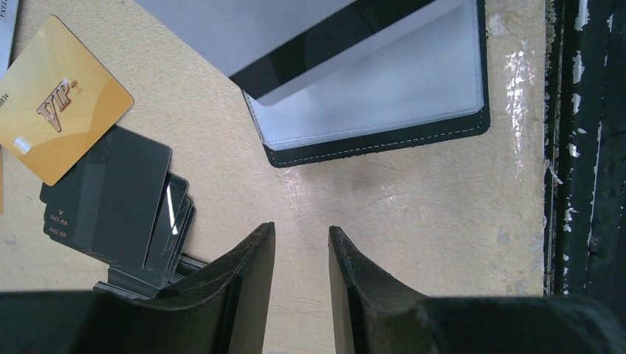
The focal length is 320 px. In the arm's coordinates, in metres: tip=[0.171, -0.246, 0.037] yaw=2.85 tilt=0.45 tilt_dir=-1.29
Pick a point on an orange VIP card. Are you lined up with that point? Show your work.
Orange VIP card: pixel (63, 99)
Where the gripper would land: (316, 200)
Offset right in the picture: about -0.139 m
Offset up in the picture: about 0.049 m
Picture right, in the arm's axes = (cos(yaw), sin(yaw)) = (cos(2.85), sin(2.85)) = (-0.958, 0.287)
Picture up, in the arm's axes = (-sin(yaw), cos(yaw)) = (-0.287, -0.958)
Move = offset right * picture right + offset up * picture up = -0.139 * (-0.958, 0.287) + 0.049 * (-0.287, -0.958) = (0.119, -0.087) m
Target = tip + move = (0.171, -0.246) + (0.119, -0.087) = (0.290, -0.333) m
Length of the move = sqrt(0.119^2 + (-0.087)^2) = 0.147 m
Lined up (within 0.02 m)? 0.147 >= 0.02, so no
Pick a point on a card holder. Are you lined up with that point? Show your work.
Card holder: pixel (337, 121)
Where the gripper would land: (316, 200)
Offset right in the picture: about 0.012 m
Offset up in the picture: about 0.048 m
Picture right, in the arm's axes = (cos(yaw), sin(yaw)) = (cos(2.85), sin(2.85)) = (-0.958, 0.287)
Picture up, in the arm's axes = (-sin(yaw), cos(yaw)) = (-0.287, -0.958)
Move = offset right * picture right + offset up * picture up = 0.012 * (-0.958, 0.287) + 0.048 * (-0.287, -0.958) = (-0.025, -0.043) m
Target = tip + move = (0.171, -0.246) + (-0.025, -0.043) = (0.146, -0.289) m
Length of the move = sqrt((-0.025)^2 + (-0.043)^2) = 0.050 m
Lined up (within 0.02 m)? 0.050 >= 0.02, so no
